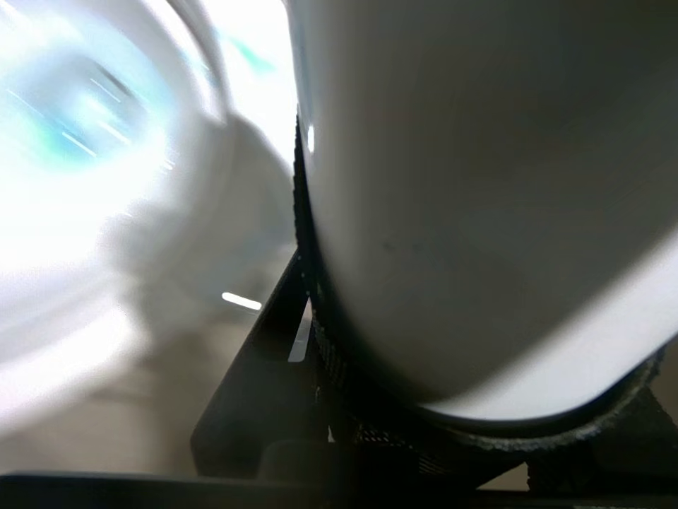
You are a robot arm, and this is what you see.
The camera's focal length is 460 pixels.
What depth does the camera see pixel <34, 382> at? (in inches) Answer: Depth: 9.3 in.
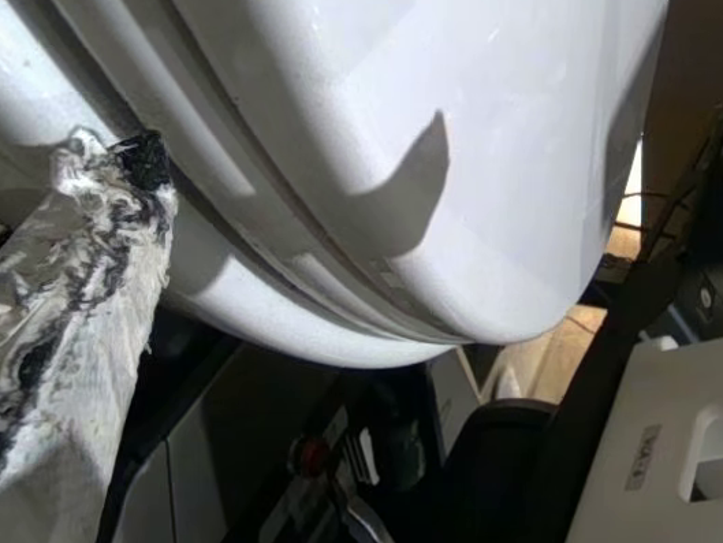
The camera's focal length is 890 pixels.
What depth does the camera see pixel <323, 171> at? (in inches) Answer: Depth: 5.4 in.
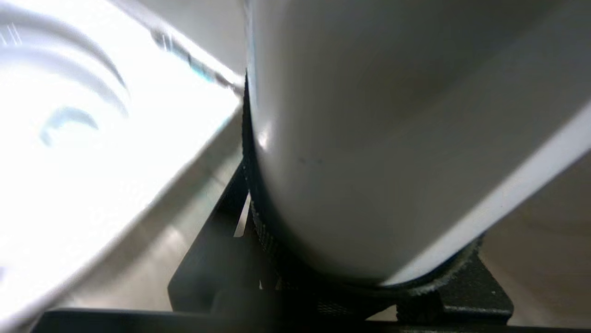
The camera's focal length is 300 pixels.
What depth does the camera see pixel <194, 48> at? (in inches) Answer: Depth: 14.0 in.
